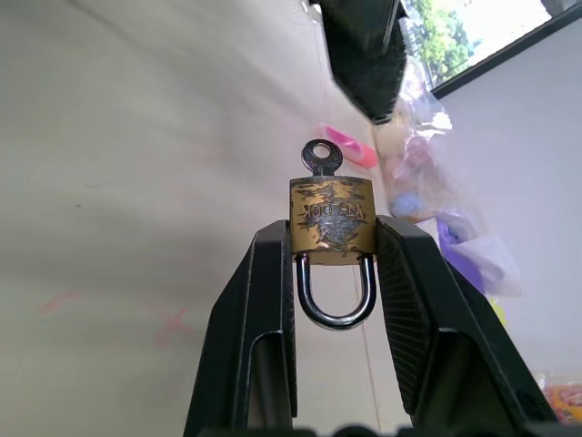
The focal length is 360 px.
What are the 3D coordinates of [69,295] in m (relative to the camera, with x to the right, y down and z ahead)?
(-0.097, 0.034, 0.158)

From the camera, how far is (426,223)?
42.2cm

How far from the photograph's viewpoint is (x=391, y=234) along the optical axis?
8.5 centimetres

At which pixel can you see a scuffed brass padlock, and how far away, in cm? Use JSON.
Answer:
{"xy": [331, 226], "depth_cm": 9.5}

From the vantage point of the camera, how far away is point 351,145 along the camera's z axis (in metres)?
0.47

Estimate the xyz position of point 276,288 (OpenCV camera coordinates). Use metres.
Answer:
(-0.002, 0.013, 0.068)

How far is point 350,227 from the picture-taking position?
96 millimetres

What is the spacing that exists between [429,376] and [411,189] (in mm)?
463

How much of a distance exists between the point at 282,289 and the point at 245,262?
1.3 centimetres

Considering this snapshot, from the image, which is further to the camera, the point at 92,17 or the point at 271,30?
the point at 271,30

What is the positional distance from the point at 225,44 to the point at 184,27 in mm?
51

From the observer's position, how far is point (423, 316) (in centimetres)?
6.2

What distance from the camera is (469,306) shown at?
0.06 metres

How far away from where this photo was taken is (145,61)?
258mm

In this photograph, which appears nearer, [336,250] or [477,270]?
[336,250]

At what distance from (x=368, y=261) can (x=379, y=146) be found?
1.494 ft

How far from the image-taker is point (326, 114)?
19.03 inches

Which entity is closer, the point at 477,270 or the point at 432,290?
the point at 432,290
